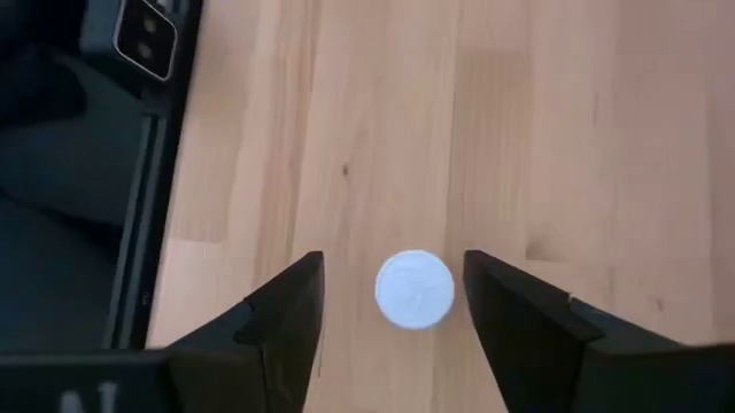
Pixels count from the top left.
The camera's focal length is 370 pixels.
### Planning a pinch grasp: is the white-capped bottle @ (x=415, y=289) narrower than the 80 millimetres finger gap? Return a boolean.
true

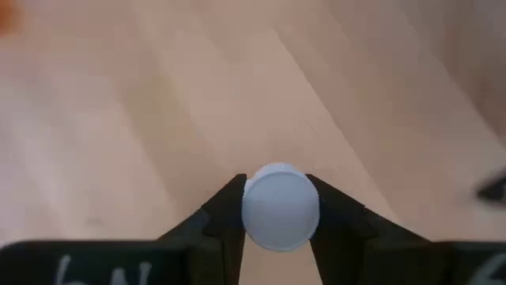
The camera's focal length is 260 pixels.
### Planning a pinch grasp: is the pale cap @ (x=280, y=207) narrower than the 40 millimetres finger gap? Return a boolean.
true

